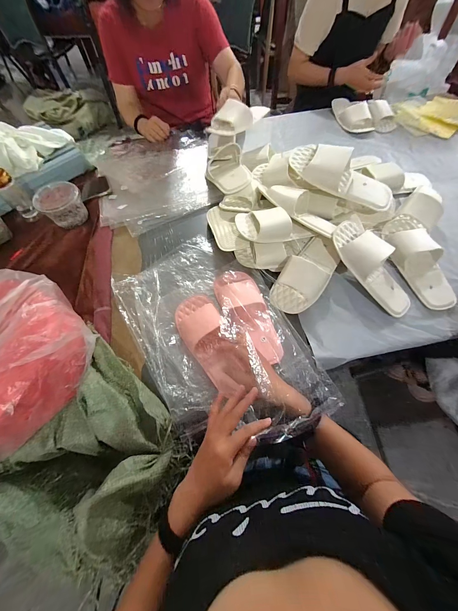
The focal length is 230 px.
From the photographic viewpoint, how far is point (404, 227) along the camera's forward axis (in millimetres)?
560

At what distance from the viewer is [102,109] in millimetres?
1820

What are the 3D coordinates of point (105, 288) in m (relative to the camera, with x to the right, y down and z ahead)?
(-0.299, -0.041, 0.554)

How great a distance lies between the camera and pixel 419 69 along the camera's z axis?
0.99 metres

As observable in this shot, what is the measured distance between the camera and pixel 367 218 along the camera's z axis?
0.59 meters

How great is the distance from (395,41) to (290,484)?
1320mm

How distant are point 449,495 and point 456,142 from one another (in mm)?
1199

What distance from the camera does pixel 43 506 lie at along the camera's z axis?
0.42 meters

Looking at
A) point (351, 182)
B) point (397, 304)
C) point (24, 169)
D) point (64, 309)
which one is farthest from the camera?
point (24, 169)

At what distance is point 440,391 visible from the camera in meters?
0.58

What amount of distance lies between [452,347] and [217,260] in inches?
25.97

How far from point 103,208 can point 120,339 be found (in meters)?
0.40

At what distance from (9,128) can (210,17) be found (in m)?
0.71

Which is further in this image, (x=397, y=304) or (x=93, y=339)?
(x=397, y=304)

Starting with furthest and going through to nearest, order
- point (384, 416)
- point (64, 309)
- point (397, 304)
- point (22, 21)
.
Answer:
point (22, 21)
point (384, 416)
point (397, 304)
point (64, 309)

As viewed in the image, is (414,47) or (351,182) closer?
(351,182)

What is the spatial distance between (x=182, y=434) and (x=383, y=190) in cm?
71.3

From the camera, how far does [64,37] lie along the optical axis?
5.542 feet

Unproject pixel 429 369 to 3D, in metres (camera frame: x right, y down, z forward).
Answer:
(0.533, 0.170, 0.609)

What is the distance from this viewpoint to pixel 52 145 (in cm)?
68.7

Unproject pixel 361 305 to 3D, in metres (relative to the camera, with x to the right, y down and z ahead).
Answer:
(0.304, 0.000, 0.526)

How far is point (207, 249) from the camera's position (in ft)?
1.97

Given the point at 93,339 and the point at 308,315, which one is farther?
the point at 308,315
